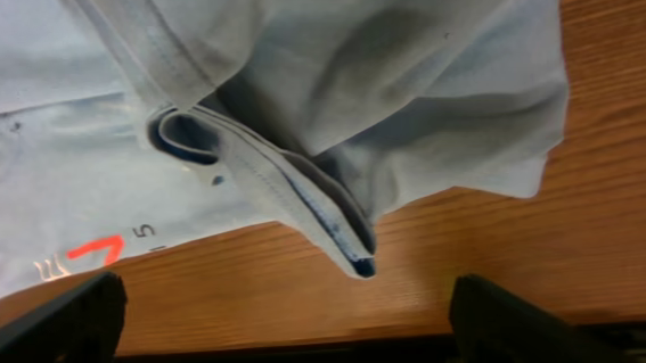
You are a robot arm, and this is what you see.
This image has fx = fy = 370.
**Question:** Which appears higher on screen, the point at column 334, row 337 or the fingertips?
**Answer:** The fingertips.

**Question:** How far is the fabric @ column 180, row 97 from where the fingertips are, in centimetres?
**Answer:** Approximately 8 centimetres.

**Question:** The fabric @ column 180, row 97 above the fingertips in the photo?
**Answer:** Yes.

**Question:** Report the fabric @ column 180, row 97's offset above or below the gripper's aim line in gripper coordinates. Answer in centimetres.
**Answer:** Up 3 centimetres.

